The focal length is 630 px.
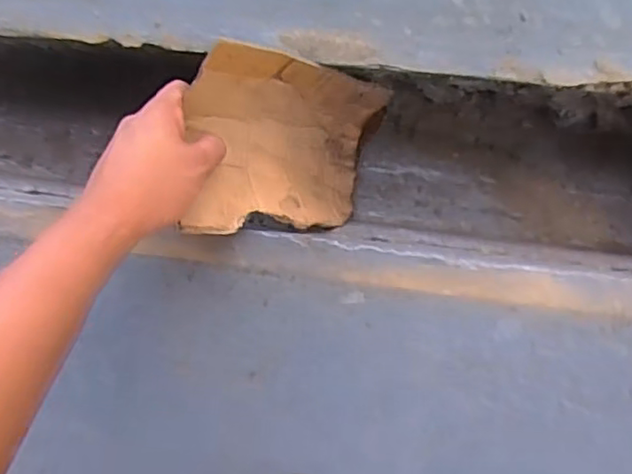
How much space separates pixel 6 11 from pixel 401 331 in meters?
0.418

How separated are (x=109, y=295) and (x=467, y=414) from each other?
30.1 cm

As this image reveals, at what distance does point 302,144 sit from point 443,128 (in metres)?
0.133

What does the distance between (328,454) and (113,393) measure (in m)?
0.186

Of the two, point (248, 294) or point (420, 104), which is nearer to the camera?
point (248, 294)

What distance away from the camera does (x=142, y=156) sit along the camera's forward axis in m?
0.400

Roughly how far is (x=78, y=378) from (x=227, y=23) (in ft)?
1.052

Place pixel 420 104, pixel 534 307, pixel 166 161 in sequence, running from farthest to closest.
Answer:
pixel 420 104 > pixel 534 307 > pixel 166 161

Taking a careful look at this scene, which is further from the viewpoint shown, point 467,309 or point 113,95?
point 113,95

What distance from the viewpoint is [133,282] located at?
1.706 ft

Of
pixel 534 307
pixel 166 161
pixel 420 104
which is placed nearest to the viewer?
pixel 166 161

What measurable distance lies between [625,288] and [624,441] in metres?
0.116

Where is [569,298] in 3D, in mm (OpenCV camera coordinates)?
(189, 45, 482)

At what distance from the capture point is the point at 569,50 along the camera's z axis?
46.9 cm

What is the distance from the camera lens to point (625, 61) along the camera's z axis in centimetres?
46.4

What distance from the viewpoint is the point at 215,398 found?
522mm

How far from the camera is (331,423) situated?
514mm

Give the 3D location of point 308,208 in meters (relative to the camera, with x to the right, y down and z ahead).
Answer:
(-0.006, -0.025, 0.532)

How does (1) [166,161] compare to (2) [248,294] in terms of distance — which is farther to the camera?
(2) [248,294]

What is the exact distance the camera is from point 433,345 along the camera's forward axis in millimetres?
500

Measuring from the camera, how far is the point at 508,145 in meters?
0.574

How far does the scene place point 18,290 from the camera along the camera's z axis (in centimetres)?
32.9

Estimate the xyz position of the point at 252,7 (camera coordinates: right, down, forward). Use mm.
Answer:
(-51, -183, 491)
